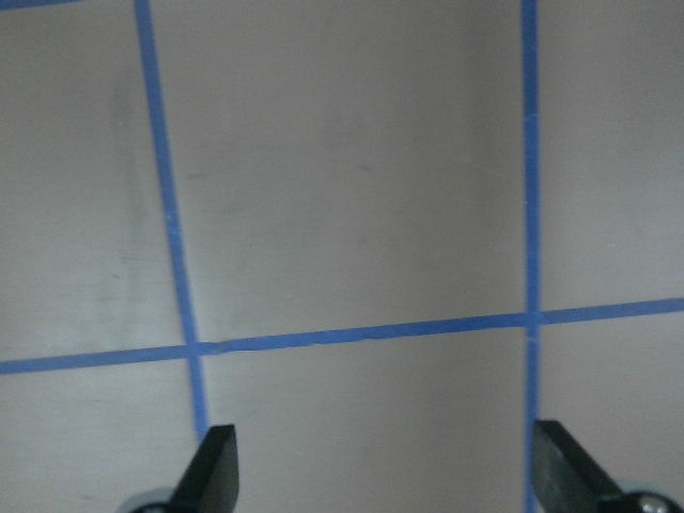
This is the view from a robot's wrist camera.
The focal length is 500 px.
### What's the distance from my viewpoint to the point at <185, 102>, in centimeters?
31.7

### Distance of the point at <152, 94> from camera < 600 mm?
Yep

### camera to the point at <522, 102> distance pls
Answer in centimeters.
31.9

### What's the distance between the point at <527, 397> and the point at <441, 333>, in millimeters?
80

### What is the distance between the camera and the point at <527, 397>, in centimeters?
36.1

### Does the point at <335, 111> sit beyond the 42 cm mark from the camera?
Nope

